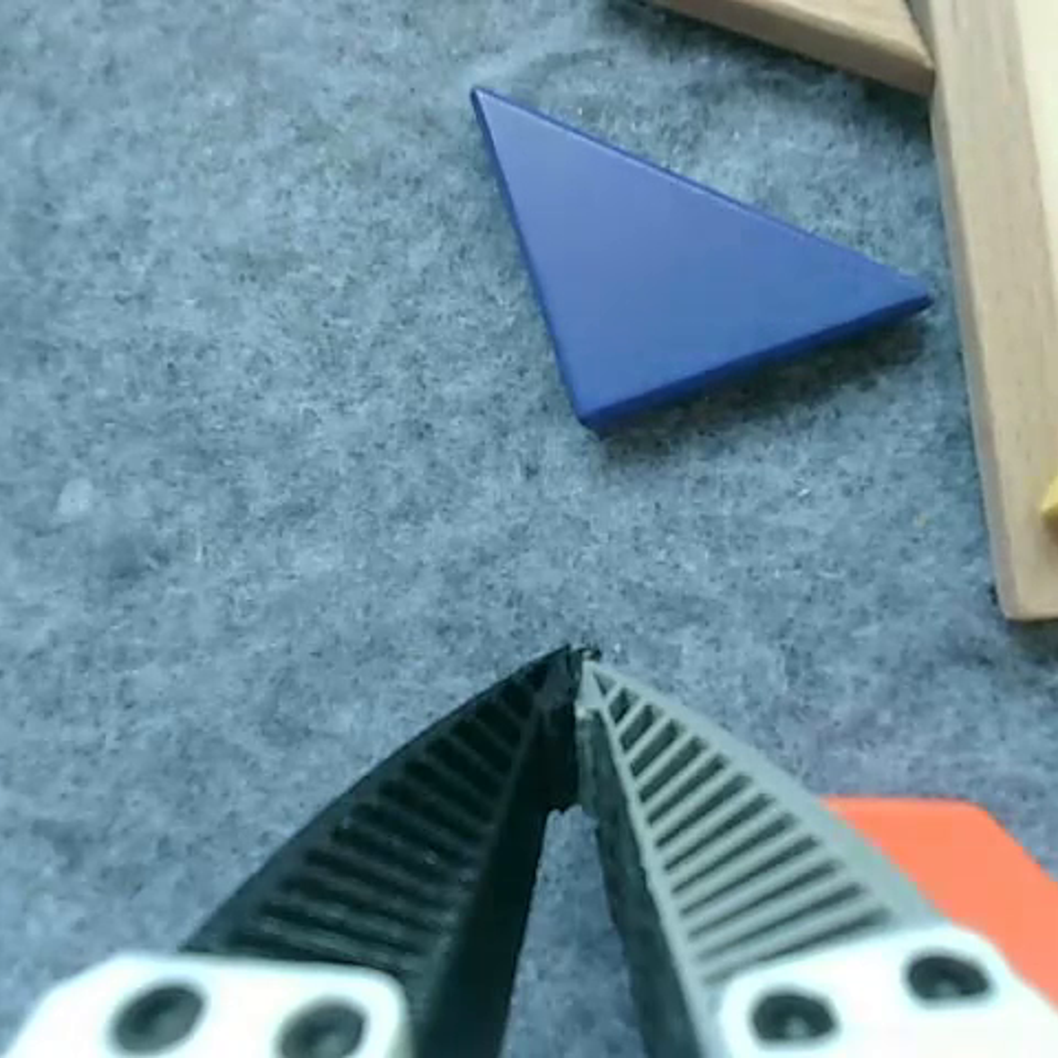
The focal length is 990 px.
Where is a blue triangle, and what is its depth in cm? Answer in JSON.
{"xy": [671, 276], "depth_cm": 12.4}
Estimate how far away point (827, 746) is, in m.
0.128
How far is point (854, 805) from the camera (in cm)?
11.9
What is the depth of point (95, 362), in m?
0.143
